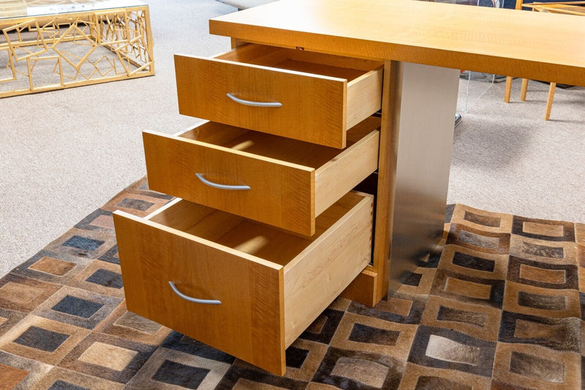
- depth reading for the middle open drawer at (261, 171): 7.0 ft
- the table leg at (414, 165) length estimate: 2.0 ft
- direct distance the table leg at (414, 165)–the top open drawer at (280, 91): 1.6 ft
